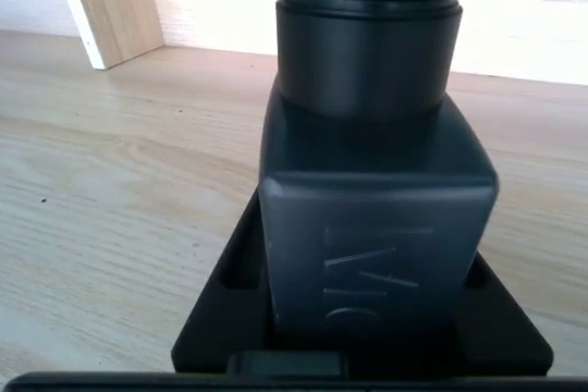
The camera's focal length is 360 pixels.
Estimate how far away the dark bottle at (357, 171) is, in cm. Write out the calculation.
Physical size ~ 3.7 cm
Edges: (260, 171), (493, 171)
Size in the image = 493 - 260 = 233 px
Distance = focal length * physical size / size in the image = 360 * 3.7 / 233 = 5.7 cm
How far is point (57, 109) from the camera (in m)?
0.306
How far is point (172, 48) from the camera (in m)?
0.438
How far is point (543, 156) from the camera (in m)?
0.230
